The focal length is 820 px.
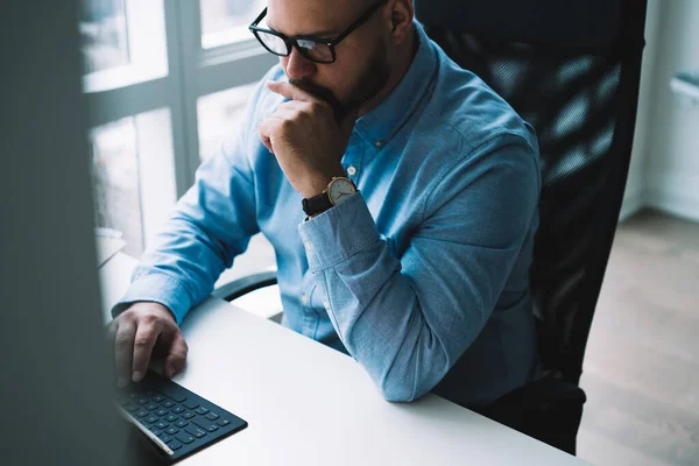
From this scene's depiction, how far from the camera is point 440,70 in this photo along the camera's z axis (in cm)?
133

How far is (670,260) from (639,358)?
0.73 m

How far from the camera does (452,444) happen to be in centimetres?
99

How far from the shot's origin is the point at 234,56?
2.18 meters

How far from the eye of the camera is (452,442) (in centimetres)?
100

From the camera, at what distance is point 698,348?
2654mm

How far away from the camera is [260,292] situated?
7.31ft

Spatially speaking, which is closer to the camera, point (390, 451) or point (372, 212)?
point (390, 451)

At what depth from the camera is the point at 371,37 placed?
4.09 feet

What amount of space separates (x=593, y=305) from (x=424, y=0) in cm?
61

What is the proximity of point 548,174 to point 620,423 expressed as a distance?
48.1 inches

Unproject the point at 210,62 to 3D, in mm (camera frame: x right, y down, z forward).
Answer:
(-359, -440, 2107)

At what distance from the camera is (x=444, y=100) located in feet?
4.21

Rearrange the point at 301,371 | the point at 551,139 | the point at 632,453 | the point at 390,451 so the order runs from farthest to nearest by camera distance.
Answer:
the point at 632,453
the point at 551,139
the point at 301,371
the point at 390,451

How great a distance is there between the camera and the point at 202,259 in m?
1.42

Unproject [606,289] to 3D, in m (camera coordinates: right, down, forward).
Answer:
(0.94, 0.21, 3.01)

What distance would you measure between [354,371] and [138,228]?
1.19 m

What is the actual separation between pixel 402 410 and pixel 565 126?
57 cm

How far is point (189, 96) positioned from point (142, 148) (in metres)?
0.19

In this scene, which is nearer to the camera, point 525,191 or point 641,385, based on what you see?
point 525,191

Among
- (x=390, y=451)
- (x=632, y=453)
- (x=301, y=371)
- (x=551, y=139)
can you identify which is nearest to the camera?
(x=390, y=451)

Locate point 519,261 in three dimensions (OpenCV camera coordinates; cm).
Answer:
(27, 5, 129)

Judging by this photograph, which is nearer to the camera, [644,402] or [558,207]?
[558,207]
